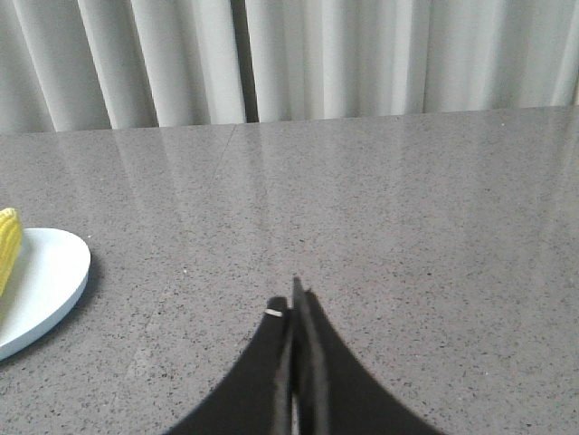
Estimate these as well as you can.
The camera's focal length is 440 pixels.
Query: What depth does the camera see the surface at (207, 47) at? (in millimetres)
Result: I'd say 722 millimetres.
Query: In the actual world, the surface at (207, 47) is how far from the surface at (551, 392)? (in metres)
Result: Just about 0.647 metres.
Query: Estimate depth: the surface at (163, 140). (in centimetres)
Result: Maybe 72.4 centimetres.
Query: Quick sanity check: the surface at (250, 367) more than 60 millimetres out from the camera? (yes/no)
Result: yes
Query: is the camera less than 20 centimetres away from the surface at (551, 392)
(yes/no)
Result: no
